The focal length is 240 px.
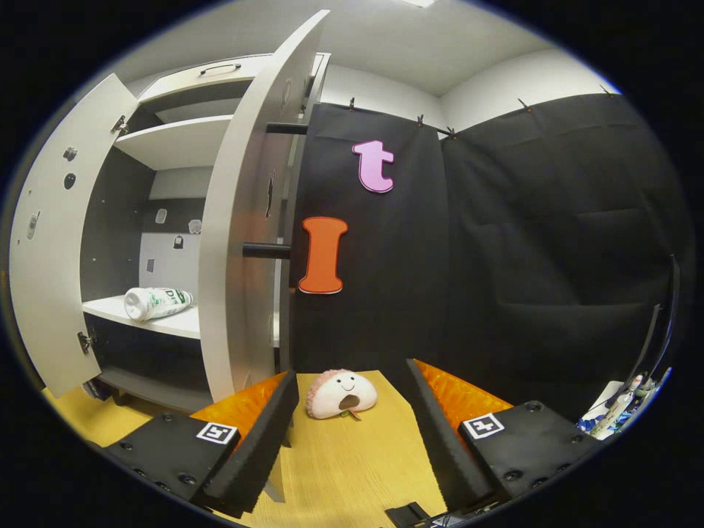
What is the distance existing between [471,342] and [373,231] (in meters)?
0.679

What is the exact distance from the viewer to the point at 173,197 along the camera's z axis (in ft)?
1.766

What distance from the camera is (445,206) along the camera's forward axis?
39.13 inches

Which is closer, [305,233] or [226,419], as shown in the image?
[226,419]

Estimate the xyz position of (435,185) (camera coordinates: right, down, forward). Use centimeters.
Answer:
(38.5, -40.9, 98.6)

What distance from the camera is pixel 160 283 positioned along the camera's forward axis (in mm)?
529

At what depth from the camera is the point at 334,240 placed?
0.832 m

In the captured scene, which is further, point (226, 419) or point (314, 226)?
point (314, 226)

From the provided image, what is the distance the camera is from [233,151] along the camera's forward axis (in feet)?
0.318

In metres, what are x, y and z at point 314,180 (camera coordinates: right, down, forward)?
(-0.140, -0.365, 0.850)

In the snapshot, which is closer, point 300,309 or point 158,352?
point 158,352

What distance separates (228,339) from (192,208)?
0.649 metres

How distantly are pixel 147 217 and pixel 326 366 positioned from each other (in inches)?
34.87

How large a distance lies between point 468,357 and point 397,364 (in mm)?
320

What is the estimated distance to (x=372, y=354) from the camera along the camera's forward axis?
0.887 metres

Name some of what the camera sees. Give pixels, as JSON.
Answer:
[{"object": "dark handle", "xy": [266, 251]}, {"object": "wooden table", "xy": [350, 469]}]

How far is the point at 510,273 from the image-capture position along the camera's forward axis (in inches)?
30.74

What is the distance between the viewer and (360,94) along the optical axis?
1.472 meters
